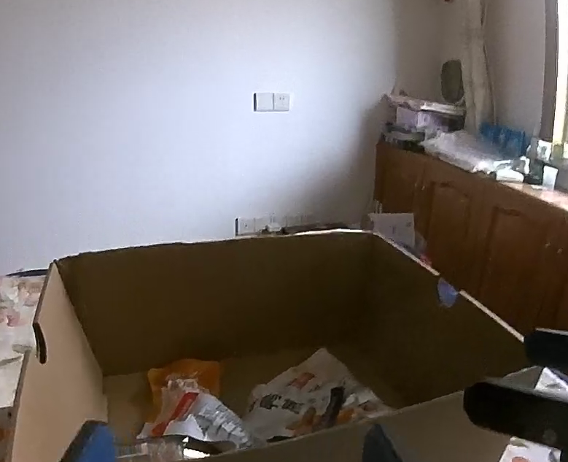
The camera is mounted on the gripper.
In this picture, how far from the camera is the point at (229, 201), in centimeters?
211.9 centimeters
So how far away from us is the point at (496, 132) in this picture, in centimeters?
187.8 centimeters
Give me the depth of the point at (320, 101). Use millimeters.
2128 millimeters
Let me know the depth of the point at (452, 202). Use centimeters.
185.1 centimeters
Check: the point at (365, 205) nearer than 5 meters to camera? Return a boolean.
True
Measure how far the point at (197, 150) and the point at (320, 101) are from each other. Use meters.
0.639 meters
